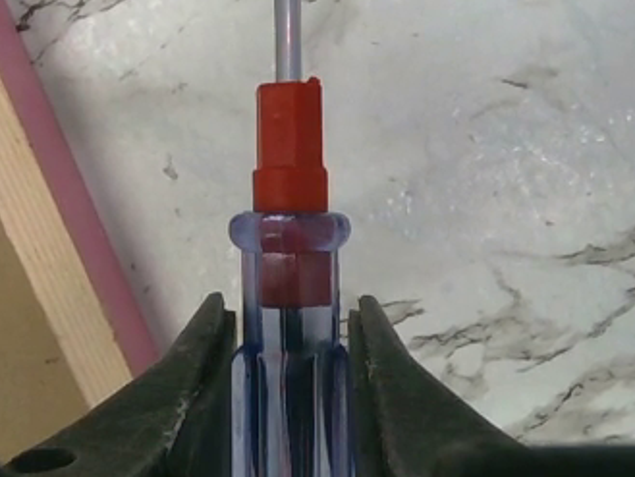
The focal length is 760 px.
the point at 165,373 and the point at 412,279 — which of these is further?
the point at 412,279

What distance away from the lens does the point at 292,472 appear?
0.127 metres

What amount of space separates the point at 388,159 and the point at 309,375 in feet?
0.268

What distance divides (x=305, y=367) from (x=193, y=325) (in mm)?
21

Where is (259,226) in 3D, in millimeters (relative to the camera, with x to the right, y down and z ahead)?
(-10, -2, 126)

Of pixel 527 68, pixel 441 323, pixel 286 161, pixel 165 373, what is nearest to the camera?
pixel 165 373

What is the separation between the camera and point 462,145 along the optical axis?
7.63 inches

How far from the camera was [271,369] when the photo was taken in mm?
128

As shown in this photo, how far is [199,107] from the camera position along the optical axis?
0.194 m

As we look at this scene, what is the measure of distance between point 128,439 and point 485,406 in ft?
0.504

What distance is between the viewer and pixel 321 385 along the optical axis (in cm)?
13.1

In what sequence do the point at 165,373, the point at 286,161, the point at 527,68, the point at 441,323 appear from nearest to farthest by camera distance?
the point at 165,373 < the point at 286,161 < the point at 527,68 < the point at 441,323

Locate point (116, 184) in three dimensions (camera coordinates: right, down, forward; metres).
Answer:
(-0.053, -0.014, 0.201)

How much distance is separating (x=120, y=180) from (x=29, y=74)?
0.114ft

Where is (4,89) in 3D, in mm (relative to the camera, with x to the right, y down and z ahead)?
(-72, -34, 176)

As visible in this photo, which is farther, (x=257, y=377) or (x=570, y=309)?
(x=570, y=309)

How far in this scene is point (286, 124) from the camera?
125mm

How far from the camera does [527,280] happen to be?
0.204 m

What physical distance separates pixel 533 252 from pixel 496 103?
4.1cm

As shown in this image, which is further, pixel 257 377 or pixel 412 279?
pixel 412 279

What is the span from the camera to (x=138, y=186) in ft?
0.661

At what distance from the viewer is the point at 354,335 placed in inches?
4.66
